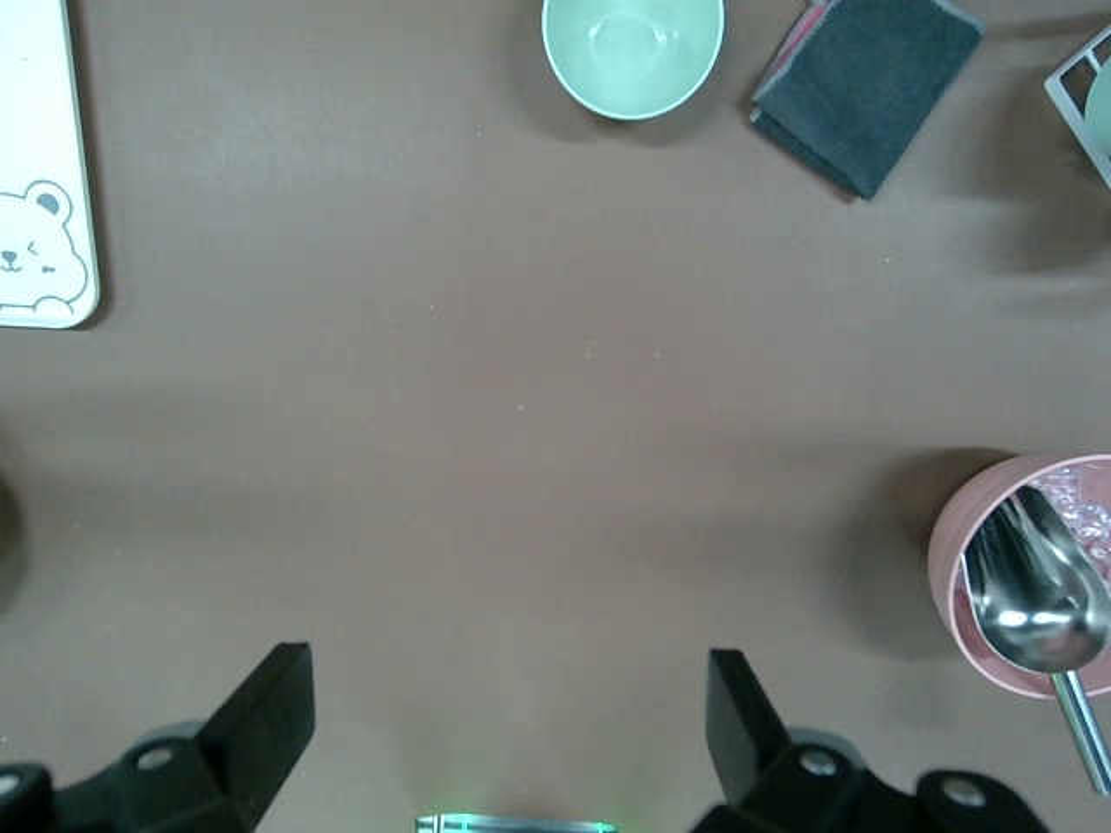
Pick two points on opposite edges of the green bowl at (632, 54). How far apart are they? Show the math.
Real size ~ 11.3 cm
Opposite edges: (549, 60), (716, 60)
Size in the image = 716 - 549 = 167 px
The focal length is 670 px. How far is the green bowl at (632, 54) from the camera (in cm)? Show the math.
Depth = focal length * real size / size in the image = 670 * 11.3 / 167 = 45.3 cm
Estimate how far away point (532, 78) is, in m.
0.494
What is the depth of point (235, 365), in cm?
54.2
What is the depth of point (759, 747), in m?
0.113
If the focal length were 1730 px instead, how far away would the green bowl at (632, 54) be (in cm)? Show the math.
Depth = focal length * real size / size in the image = 1730 * 11.3 / 167 = 117.1 cm
